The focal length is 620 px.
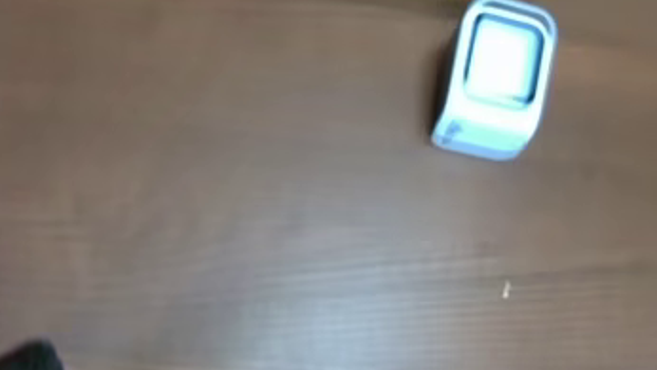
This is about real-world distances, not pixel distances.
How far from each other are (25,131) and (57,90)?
46 mm

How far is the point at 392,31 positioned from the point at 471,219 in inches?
8.38

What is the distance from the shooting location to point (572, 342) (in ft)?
1.809

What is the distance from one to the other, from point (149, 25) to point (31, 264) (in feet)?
0.784

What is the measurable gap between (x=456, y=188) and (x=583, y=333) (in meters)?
0.177

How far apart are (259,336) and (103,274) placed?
13.4cm

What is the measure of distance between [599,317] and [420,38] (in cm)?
32.8

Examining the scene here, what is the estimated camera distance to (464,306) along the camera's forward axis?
54.7 cm

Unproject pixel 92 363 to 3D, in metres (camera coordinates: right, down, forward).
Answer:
(-0.177, 0.134, 0.487)

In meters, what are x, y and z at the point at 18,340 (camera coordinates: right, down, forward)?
(-0.231, 0.116, 0.484)

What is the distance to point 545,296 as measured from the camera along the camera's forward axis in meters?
0.563

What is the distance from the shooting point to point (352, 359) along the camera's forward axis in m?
0.517

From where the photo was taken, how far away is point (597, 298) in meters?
0.570

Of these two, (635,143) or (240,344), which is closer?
(240,344)

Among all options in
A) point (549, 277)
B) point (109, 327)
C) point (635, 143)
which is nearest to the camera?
point (109, 327)

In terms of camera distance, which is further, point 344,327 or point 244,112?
point 244,112

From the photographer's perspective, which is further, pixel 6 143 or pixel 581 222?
pixel 581 222

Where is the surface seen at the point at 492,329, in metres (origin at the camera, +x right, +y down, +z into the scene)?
(0.147, 0.128, 0.544)

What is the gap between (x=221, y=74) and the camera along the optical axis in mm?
587

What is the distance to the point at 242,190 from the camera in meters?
0.552

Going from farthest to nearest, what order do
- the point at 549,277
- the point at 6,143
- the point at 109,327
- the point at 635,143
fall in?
the point at 635,143 > the point at 549,277 > the point at 6,143 > the point at 109,327

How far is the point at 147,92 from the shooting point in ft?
1.870

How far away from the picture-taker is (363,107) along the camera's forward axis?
600 mm
